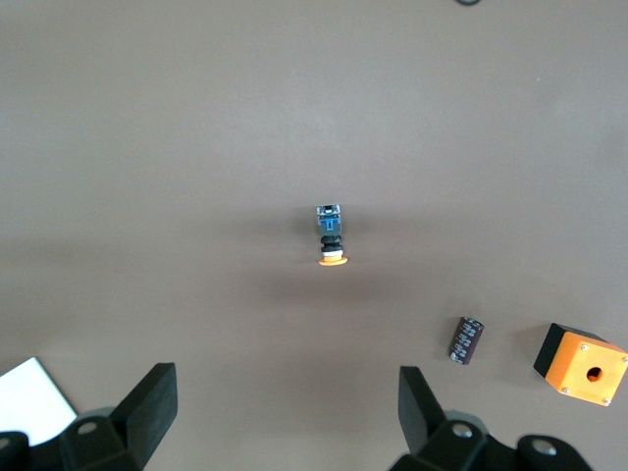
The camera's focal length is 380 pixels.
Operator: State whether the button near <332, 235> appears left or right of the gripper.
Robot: right
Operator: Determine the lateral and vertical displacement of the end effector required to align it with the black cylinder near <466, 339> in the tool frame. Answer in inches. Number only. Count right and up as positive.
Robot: (8.9, -5.0)
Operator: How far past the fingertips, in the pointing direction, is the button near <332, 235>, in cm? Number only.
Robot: 34.8
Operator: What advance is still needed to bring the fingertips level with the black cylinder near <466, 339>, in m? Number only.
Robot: 0.355
